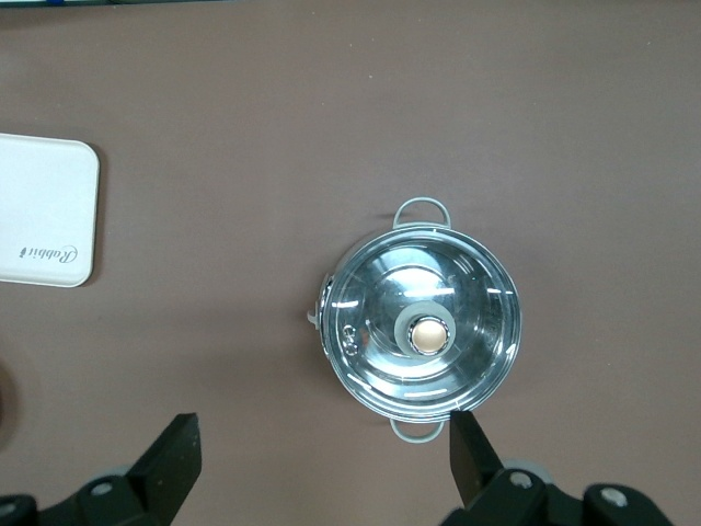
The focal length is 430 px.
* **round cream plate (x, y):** not in frame
* **farther object (pixel (x=283, y=374) | the pot):** pixel (x=283, y=374)
* **pixel (x=570, y=88) to pixel (x=661, y=92) dist (mm):** 136
